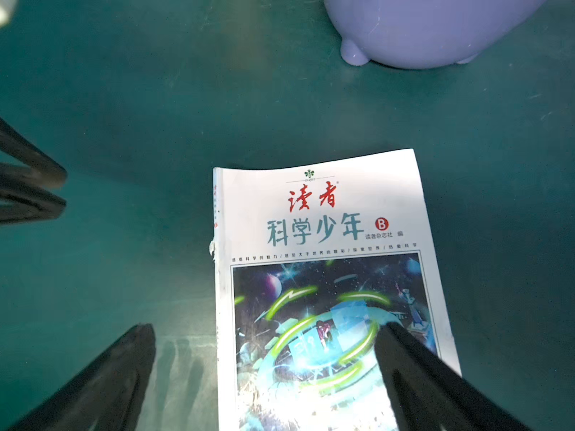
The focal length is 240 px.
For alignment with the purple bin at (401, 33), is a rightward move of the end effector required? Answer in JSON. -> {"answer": true}
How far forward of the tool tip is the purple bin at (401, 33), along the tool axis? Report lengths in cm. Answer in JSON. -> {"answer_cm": 19.6}
